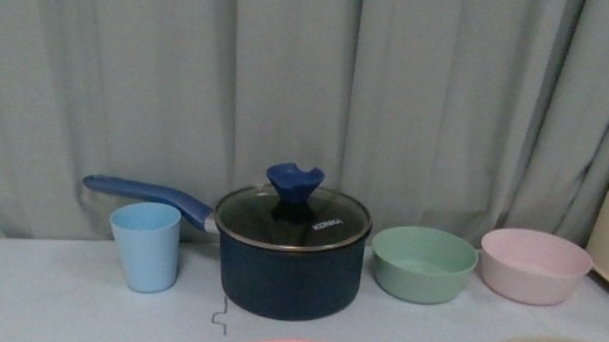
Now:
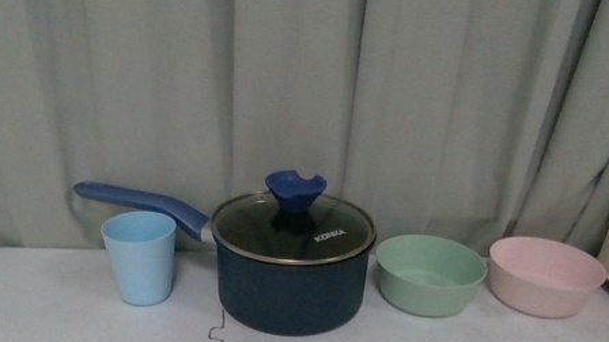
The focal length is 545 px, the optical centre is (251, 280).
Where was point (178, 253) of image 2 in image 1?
[183, 243]
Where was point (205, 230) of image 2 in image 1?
[209, 220]
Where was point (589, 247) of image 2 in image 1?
[577, 238]
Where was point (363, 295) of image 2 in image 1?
[360, 282]
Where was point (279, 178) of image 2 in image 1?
[279, 170]
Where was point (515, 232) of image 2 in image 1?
[507, 224]
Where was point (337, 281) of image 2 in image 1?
[335, 267]
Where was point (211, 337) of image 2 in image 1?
[214, 321]
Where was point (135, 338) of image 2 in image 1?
[141, 323]
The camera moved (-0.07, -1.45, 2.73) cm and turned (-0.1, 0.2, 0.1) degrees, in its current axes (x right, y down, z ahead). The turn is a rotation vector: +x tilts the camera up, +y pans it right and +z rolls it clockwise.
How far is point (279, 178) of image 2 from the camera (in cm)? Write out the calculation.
Same point in image 1: (279, 170)
Lens distortion: small
Corrected for the turn = (279, 170) rotated by (0.1, -0.2, -0.1) degrees = (277, 169)
Disparity in y = 169 − 178 = -9 px, too small to triangulate
Depth by eye ≈ 53.7 cm
